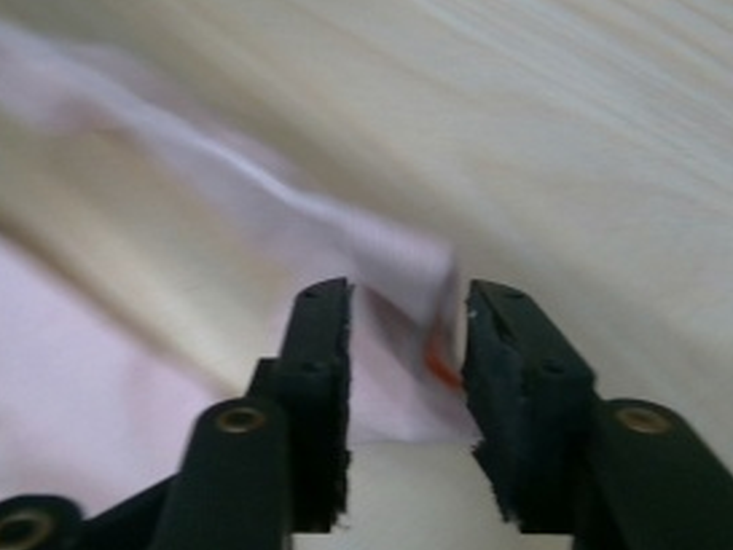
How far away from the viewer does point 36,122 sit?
0.203 m

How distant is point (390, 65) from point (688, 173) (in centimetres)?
8.9

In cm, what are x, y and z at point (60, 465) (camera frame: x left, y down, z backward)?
(9.8, 6.1, -18.2)

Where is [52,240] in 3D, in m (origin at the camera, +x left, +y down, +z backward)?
(0.110, -0.012, -0.202)

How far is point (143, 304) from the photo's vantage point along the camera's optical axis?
18.8 centimetres

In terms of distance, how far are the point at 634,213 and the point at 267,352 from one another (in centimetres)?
10.9

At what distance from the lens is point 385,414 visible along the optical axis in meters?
0.154

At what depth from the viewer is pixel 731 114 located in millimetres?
153

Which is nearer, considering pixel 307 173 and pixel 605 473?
pixel 605 473

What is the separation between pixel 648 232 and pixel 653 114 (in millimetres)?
32

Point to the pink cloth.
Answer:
[382, 275]

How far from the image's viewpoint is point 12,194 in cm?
21.0

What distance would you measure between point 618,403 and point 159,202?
0.530 feet

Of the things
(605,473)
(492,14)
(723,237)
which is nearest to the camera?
(605,473)

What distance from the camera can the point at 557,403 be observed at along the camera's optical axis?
0.233 ft

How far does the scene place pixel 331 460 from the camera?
0.242 ft

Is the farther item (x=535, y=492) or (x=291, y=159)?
(x=291, y=159)

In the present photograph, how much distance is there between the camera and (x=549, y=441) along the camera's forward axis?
0.072 meters
